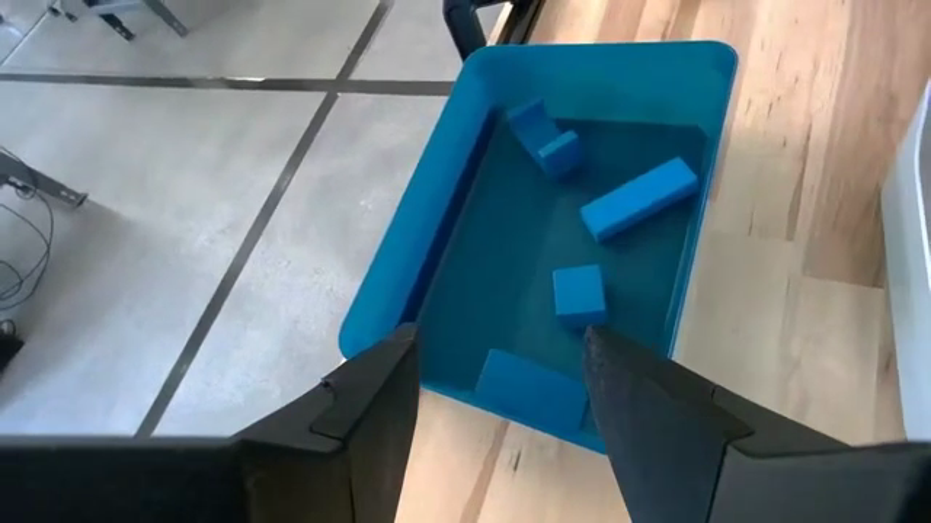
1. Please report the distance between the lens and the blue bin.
36.2cm
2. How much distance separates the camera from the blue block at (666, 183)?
30.9cm
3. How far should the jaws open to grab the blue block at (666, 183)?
2.6cm
